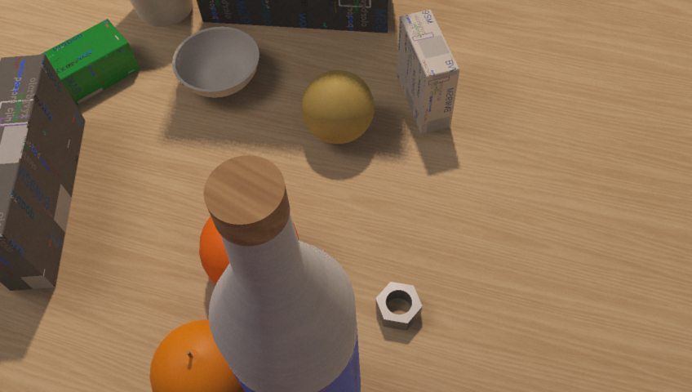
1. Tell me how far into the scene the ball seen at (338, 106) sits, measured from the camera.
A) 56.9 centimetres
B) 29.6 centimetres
A
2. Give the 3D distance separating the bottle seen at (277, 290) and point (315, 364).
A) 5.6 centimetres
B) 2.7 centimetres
A
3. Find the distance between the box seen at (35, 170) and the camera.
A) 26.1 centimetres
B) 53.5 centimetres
B
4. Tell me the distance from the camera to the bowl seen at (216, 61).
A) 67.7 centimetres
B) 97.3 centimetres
A
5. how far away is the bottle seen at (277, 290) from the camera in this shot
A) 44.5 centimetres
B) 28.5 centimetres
B
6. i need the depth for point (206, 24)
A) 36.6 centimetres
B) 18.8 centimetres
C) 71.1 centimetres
C
